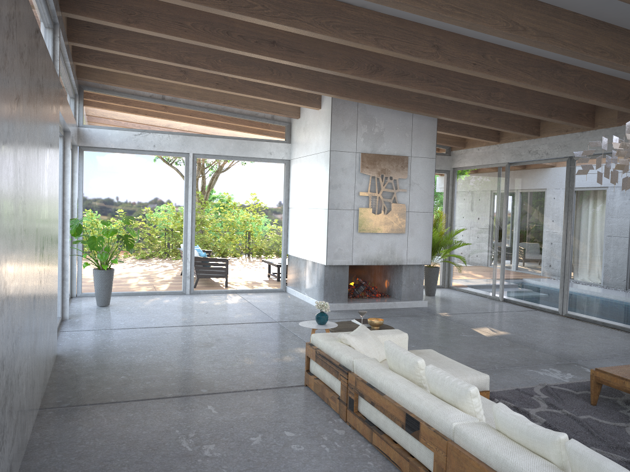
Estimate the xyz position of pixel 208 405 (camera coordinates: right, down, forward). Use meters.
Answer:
(-0.91, 1.44, 4.65)

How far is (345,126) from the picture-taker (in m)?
9.11

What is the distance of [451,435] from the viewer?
3.10 meters

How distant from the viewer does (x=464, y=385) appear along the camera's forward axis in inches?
131

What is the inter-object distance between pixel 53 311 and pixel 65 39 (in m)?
3.33

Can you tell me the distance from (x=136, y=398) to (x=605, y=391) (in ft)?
14.6

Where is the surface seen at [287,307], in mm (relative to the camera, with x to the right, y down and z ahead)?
(-480, 1229, 9352)

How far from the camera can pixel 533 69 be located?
22.2 feet

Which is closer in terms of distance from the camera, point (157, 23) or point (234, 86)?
point (157, 23)

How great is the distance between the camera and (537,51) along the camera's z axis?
21.8ft

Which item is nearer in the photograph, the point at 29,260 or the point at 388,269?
the point at 29,260

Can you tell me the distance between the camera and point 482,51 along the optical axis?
255 inches

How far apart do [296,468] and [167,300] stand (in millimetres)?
6620

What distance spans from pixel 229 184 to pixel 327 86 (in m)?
3.23

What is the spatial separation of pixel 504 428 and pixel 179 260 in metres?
8.30

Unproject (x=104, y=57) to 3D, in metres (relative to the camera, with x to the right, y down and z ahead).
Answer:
(-3.15, -2.67, 8.16)

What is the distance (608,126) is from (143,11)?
693cm

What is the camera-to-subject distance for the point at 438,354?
212 inches

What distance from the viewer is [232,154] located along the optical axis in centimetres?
1056

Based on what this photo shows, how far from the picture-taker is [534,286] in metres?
10.1

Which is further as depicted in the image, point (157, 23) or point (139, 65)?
point (139, 65)

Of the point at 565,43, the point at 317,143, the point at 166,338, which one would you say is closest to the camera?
the point at 565,43

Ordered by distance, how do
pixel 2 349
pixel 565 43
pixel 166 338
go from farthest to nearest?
pixel 166 338 → pixel 565 43 → pixel 2 349
